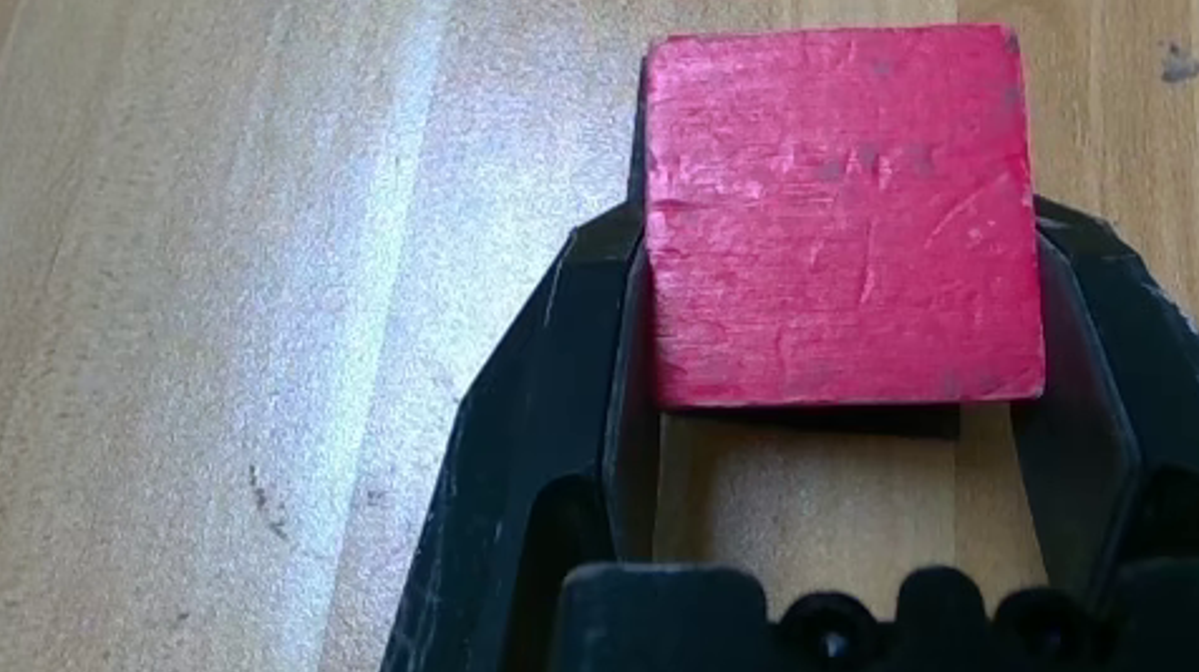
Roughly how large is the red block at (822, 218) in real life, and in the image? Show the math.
Real size ≈ 4.2 cm
Edge pixels: (647, 224), (1030, 211)
Size in the image = √((1030 - 647)² + (224 - 211)²) = 383 px
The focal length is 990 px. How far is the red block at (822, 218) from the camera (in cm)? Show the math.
Distance from the camera = focal length × real size / size in the image = 990 × 4.2 / 383 = 10.9 cm
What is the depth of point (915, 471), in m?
0.14
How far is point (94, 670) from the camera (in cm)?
12.5
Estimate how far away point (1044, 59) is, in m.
0.16
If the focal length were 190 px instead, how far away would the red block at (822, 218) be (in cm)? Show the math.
Distance from the camera = focal length × real size / size in the image = 190 × 4.2 / 383 = 2.1 cm
